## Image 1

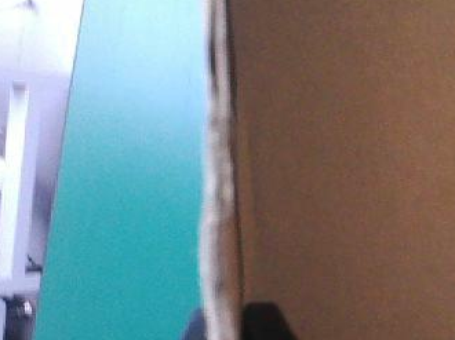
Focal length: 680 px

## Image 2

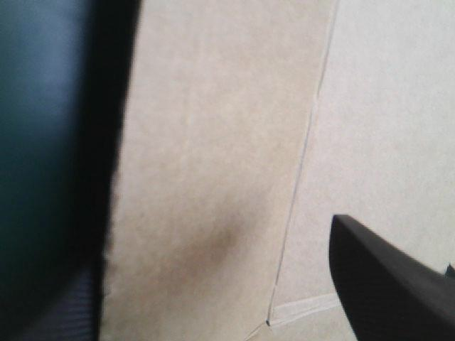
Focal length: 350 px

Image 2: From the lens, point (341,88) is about 16.6 centimeters away.
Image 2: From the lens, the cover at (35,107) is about 9.7 centimeters away.
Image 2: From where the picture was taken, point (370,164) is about 19.4 centimeters away.
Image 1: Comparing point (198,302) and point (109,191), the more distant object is point (109,191).
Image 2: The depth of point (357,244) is 9.7 centimeters.
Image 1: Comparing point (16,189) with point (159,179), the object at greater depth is point (16,189).
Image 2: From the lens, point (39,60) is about 9.4 centimeters away.
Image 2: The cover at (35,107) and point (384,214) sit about 19.6 centimeters from each other.
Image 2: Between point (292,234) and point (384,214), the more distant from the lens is point (384,214).
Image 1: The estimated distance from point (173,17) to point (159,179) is 10.5 centimeters.
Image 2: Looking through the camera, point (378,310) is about 8.7 centimeters away.
